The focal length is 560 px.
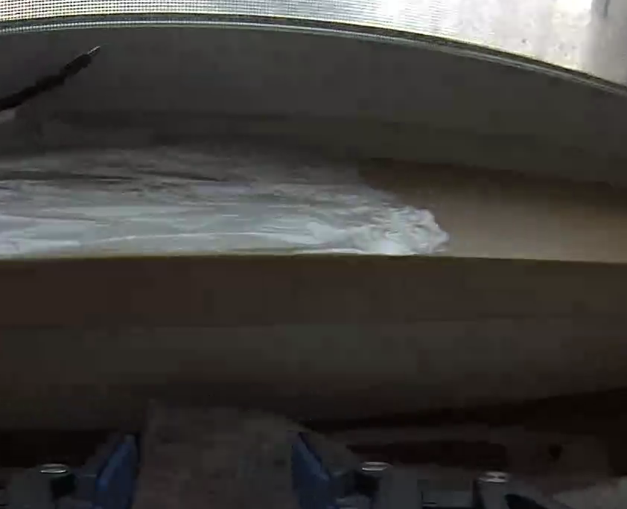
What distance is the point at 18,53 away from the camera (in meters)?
0.239

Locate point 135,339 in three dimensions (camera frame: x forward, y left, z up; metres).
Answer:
(0.213, 0.070, -0.033)

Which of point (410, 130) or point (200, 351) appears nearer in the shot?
point (200, 351)

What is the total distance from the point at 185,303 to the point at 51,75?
0.147m

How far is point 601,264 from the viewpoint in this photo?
9.06 inches

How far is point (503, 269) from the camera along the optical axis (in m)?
0.214

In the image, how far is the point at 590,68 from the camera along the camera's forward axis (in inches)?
14.63

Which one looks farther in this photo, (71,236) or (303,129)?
(303,129)

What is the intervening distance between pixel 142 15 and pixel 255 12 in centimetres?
6.4

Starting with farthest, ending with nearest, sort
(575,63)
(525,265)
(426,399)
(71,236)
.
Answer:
(575,63) → (426,399) → (525,265) → (71,236)

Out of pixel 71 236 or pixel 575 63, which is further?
pixel 575 63

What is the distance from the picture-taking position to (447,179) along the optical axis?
30.7cm

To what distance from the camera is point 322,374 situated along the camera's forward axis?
0.832 feet

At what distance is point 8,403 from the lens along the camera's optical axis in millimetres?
207

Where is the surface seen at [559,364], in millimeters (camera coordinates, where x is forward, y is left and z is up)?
(302, -145, -59)

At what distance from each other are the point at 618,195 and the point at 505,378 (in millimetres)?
169

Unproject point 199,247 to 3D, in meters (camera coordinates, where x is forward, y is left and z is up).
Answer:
(0.181, 0.037, 0.002)

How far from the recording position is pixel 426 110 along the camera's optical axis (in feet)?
1.052

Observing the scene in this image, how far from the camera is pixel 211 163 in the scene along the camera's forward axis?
24.9 centimetres

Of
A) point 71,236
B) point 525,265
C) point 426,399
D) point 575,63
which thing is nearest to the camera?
point 71,236

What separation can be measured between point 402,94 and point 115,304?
20.9cm

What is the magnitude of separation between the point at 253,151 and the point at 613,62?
299 millimetres

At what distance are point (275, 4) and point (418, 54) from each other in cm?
8.5
